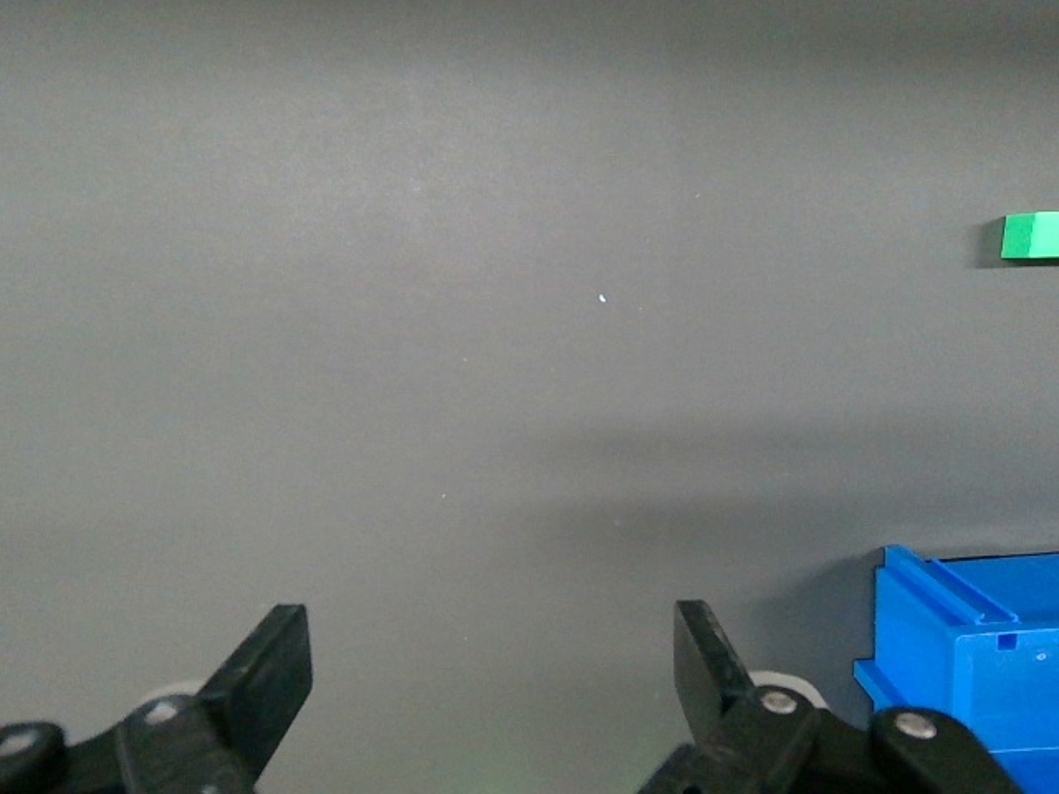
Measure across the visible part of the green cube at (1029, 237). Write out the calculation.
Real size: about 3.8 cm
Endpoints: (1029, 212), (1029, 260)
Apparent size = 260 - 212 = 48 px
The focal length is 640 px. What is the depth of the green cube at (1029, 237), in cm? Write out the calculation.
Distance = focal length * real size / apparent size = 640 * 3.8 / 48 = 50.7 cm
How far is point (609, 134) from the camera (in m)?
0.521
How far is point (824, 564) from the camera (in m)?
0.591
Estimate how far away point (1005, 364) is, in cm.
55.5
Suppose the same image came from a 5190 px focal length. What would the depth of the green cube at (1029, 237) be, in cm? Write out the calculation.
Distance = focal length * real size / apparent size = 5190 * 3.8 / 48 = 410.9 cm
